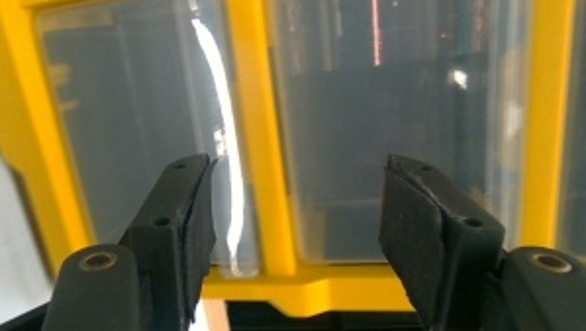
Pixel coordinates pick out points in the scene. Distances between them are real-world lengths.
point <22, 281> to point <551, 257> dist ... 8 in
the yellow divider seen at <251, 120> to point <516, 157> dist ... 4 in
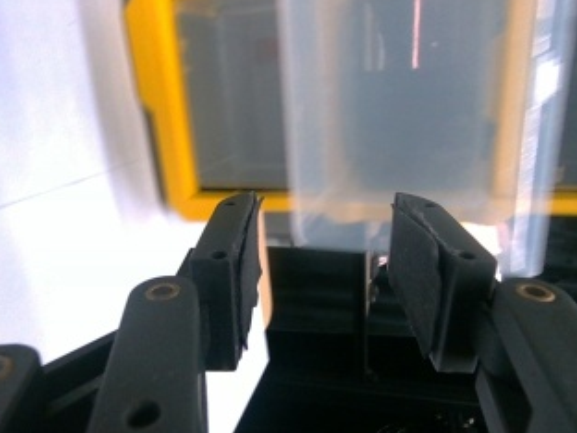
point <19, 235> to point <69, 393> dist ... 5 in
point <45, 350> to point <178, 56> dist ... 7 in
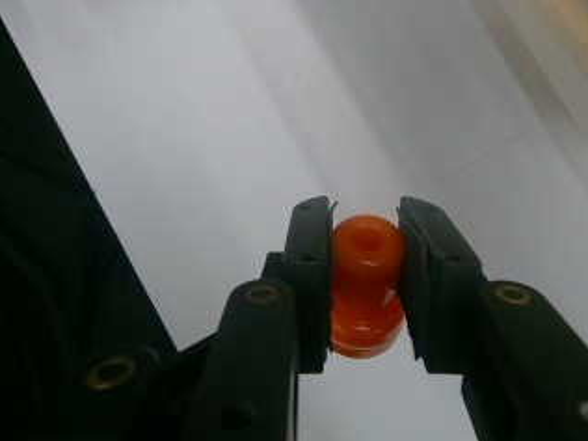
point <229, 203> to the small orange knob seen at <367, 281> dist ... 8 in
point <525, 233> to point <168, 240> dist ... 10 in
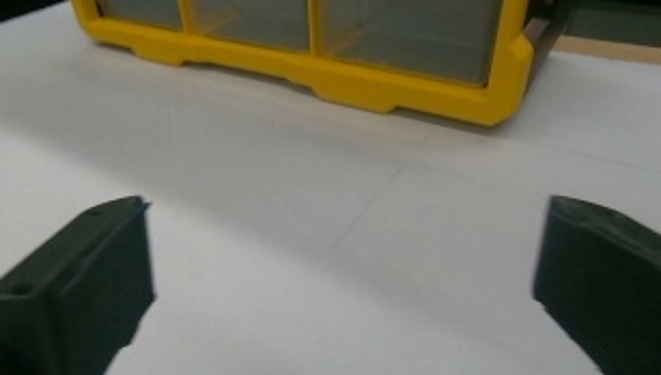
point <472, 220> to the case seen at <324, 14> dist ... 7 in
point <164, 233> to point <367, 229> dist ... 4 in
